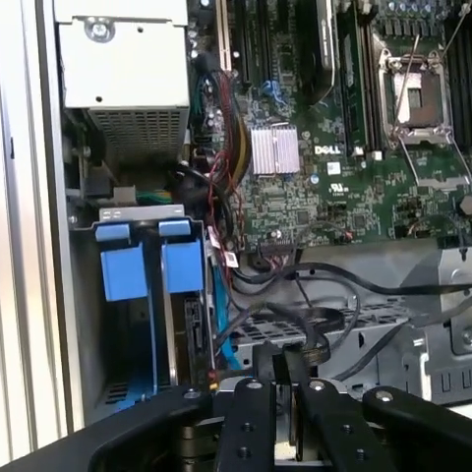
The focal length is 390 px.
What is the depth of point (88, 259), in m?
0.228
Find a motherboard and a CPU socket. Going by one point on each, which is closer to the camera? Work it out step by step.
Motherboard: pixel (359, 93), depth ≈ 35.4 cm
CPU socket: pixel (418, 100), depth ≈ 39.6 cm
Compare the depths: 35.4 < 39.6
Closer: motherboard
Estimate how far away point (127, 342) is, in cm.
33.8
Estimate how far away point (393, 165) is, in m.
0.391
